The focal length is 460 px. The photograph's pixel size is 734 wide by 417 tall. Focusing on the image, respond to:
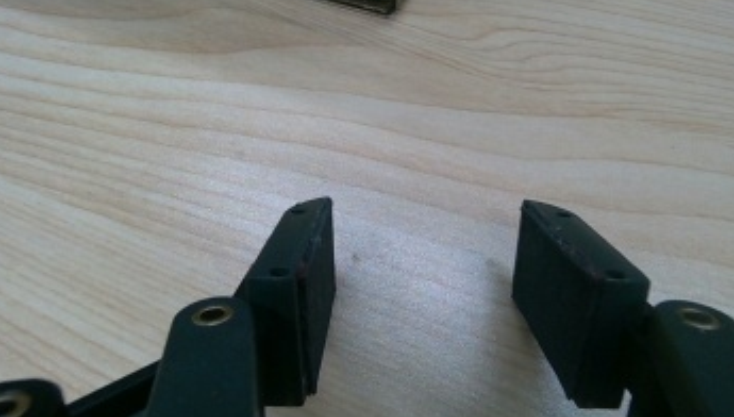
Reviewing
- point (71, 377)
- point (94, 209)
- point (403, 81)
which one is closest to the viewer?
point (71, 377)

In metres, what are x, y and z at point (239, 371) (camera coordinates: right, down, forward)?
(-0.015, 0.020, 0.056)

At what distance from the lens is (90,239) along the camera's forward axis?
4.67 inches

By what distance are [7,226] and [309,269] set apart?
95mm

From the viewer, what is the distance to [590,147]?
0.421 ft

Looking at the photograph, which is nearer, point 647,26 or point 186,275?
point 186,275

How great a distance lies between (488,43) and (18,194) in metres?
0.144

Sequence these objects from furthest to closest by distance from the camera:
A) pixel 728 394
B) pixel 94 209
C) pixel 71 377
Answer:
1. pixel 94 209
2. pixel 71 377
3. pixel 728 394

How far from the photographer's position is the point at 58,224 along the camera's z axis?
0.398 ft

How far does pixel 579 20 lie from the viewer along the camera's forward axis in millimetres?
157

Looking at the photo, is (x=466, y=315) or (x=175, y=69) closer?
(x=466, y=315)

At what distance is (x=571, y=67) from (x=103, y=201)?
0.143 meters

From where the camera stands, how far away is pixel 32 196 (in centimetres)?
12.6

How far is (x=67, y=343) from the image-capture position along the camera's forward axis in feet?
0.345

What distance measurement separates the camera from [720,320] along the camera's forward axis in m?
0.061

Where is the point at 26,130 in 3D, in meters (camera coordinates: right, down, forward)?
(-0.098, -0.022, 0.138)

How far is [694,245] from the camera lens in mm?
112

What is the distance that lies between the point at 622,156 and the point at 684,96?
3.4cm

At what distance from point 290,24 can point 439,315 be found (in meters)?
0.111

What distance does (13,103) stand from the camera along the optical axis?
0.144 m

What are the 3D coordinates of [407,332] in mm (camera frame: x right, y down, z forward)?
(9, 28, 103)

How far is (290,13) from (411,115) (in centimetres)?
6.2

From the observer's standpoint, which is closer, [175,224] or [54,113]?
[175,224]
